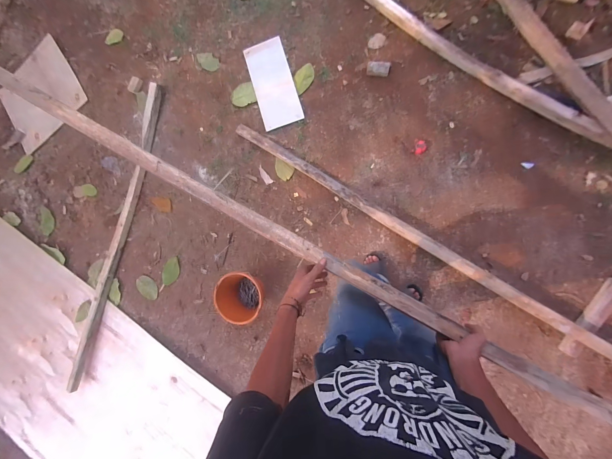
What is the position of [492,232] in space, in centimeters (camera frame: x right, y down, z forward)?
(86.7, 1.3, 123.2)

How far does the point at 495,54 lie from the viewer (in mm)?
1241

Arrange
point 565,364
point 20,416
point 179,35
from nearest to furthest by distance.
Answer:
point 565,364 → point 179,35 → point 20,416

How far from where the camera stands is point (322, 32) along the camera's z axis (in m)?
1.43

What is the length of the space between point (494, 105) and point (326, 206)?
0.90 meters

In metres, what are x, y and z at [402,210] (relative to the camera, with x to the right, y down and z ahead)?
(0.482, -0.096, 1.325)

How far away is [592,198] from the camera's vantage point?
114.5 centimetres

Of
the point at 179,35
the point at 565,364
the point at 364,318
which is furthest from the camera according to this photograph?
the point at 179,35

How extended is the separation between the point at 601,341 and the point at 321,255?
122.4 centimetres

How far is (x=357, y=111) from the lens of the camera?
1.38 metres

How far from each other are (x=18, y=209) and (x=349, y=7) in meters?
2.44

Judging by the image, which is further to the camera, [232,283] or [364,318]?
[232,283]

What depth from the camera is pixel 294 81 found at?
4.728ft

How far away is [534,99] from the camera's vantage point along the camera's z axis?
1.19 metres

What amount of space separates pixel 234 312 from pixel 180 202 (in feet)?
2.31

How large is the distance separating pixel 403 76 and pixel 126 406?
2.44 m

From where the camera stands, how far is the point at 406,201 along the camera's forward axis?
4.320ft

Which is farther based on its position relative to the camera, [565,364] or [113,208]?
[113,208]

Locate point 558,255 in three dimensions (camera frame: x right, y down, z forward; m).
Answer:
(1.107, 0.115, 1.163)

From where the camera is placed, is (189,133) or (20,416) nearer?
(189,133)

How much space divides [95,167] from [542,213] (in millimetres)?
2461

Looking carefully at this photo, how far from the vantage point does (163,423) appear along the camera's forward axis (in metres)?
1.54

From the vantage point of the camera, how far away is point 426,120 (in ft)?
4.32
